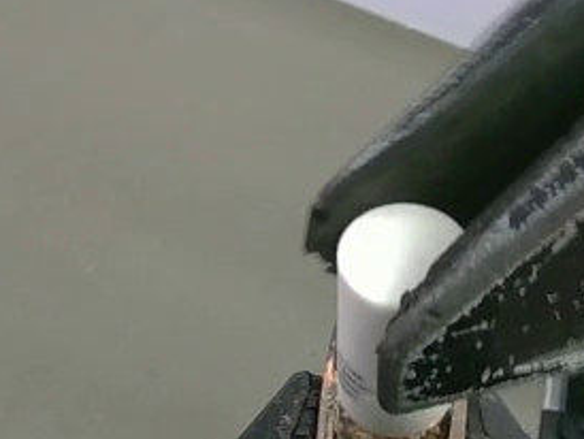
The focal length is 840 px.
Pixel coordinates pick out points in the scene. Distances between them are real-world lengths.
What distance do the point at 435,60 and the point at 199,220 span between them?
287 millimetres

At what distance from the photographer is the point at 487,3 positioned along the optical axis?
0.747m

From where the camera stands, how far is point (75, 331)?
0.506m

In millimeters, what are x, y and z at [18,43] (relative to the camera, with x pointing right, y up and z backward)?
(-200, 128, -648)

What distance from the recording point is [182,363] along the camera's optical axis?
50.4 cm

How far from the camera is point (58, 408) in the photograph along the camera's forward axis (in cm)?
47.3

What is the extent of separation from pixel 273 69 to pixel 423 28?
0.170 m

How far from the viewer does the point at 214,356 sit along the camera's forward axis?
511 millimetres

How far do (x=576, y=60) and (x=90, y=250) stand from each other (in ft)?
1.593

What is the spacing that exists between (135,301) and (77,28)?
253mm

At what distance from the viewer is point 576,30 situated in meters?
0.085

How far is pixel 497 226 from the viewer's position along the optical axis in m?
0.090

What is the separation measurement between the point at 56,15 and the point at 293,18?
192 millimetres

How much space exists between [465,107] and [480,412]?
0.167ft

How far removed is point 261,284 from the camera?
0.550m

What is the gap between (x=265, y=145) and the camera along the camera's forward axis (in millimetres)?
632

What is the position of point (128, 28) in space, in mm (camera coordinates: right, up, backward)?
(-126, 149, -683)

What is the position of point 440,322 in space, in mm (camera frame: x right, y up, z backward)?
(16, -11, -90)

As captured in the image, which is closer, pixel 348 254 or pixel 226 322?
pixel 348 254
